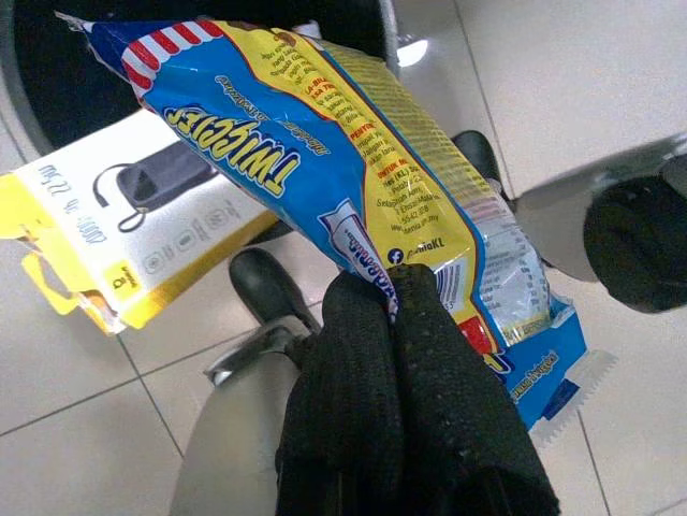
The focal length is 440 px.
**Question:** What is the direct line distance between the snack bag located at column 355, row 184 and the yellow box located at column 128, row 231? In cm, please. Answer in JSON.
**Answer:** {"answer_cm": 20.0}

**Question:** Tell me the distance between the camera and the yellow box located at column 128, row 231. In cm, please. Answer in JSON.
**Answer:** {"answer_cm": 25.6}

**Question:** Identify whichever of the snack bag located at column 355, row 184 and the spot at column 158, row 407 lies farther from the camera. Answer in JSON.
**Answer:** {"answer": "spot at column 158, row 407"}

